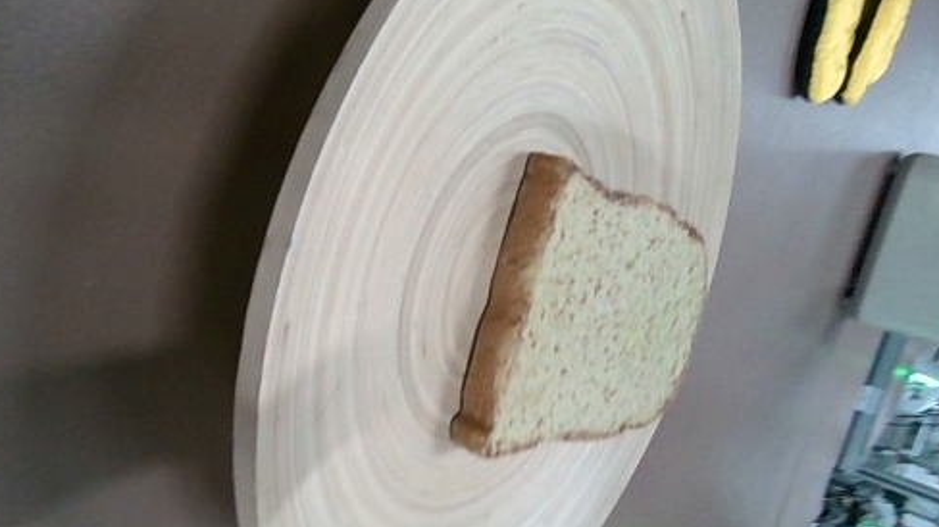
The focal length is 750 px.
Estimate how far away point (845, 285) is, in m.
1.036
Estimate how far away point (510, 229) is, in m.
0.286
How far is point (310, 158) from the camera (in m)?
0.163
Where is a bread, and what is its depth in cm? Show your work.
Pixel: (597, 293)
Edges: (556, 439), (625, 194)
Size in the image = √((625 - 556)² + (439 - 194)²) = 255 px
Actual size ≈ 10.7 cm
Depth = focal length × actual size / size in the image = 750 × 10.7 / 255 = 31.5 cm
